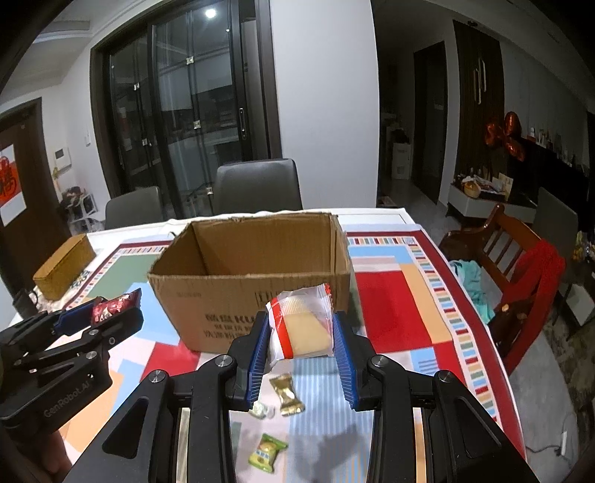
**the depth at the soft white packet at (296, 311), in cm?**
11.2cm

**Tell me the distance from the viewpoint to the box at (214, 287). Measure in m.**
0.221m

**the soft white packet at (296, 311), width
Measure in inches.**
1.2in

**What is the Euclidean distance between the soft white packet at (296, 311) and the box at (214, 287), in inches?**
5.5in

